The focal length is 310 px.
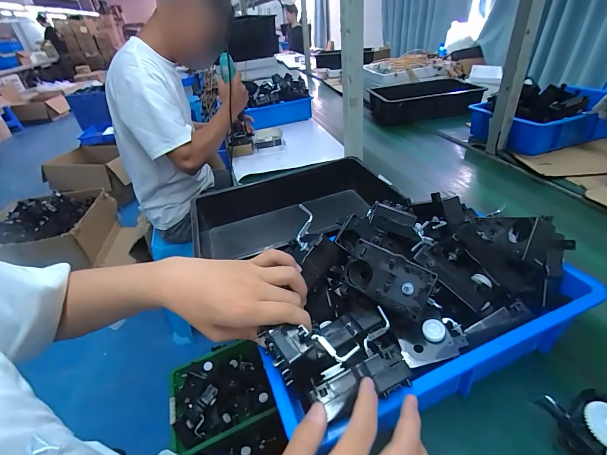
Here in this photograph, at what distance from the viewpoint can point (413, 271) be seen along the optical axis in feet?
1.167

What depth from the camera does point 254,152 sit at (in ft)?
3.798

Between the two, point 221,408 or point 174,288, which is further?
point 221,408

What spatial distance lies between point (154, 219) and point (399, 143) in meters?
0.917

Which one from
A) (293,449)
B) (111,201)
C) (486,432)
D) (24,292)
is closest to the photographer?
(293,449)

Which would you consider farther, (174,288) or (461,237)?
(461,237)

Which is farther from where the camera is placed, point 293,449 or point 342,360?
point 342,360

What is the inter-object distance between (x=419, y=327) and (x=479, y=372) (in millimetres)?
117

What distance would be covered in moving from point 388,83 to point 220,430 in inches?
61.41

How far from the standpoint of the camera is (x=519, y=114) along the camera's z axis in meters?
0.935

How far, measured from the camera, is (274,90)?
1389 millimetres

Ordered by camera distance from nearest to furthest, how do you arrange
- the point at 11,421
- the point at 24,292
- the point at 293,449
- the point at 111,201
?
the point at 11,421 → the point at 293,449 → the point at 24,292 → the point at 111,201

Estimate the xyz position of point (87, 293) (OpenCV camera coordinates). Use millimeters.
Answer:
(-256, 78, 367)

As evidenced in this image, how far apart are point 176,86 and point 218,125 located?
0.183 metres

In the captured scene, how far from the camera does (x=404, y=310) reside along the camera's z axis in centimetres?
35.2

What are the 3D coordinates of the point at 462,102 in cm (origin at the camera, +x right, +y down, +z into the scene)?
(65.9, -51.9, 129.2)

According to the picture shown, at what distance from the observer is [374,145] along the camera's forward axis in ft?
3.741

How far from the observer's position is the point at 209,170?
1.244 meters

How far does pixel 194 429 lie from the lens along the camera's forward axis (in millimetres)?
878

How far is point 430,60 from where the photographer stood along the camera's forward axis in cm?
157.6

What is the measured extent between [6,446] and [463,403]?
0.430m

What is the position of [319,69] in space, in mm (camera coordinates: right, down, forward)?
(134, -1306, 2567)

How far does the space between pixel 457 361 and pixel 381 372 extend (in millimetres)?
91
